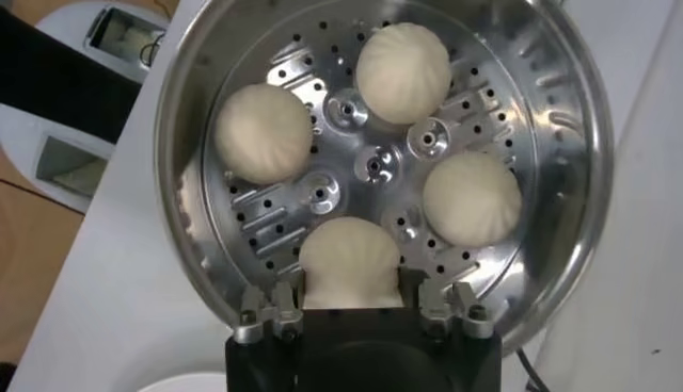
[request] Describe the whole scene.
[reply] A round metal steamer with a perforated bottom sits on a white surface, holding four pale buns with pleated tops. A black gripper reaches in from the bottom edge, with its jaws at the nearest bun. Part of a brown floor is visible on the left.
[request] How far from the camera would you say the spot at pixel x=205, y=179 is? Report lengths in cm. No need to be exact.
[reply] about 28 centimetres
[request] What is the Euclidean distance between the spot at pixel x=205, y=179 and the point located at x=403, y=72? Report lengths in cm. No need to be exact.
[reply] about 17 centimetres
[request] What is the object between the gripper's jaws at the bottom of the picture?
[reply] It is a pale steamed bun.
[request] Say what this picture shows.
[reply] The picture shows a gripper reaching into a shiny metal steamer that contains four white buns.
